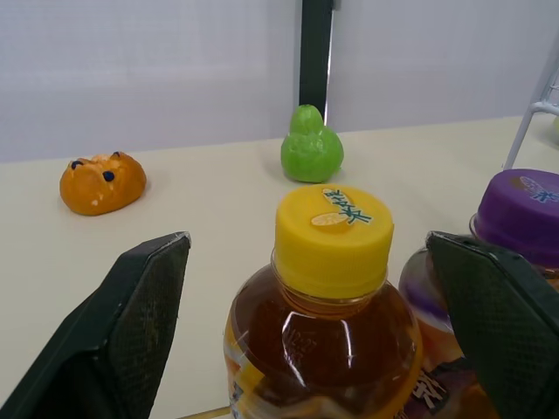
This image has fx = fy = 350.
(1) Where is the yellow-capped bottle located with respect to the camera? Answer as x, y, z in mm, with axes x right, y down, z forward.
Solution: (11, 32, 84)
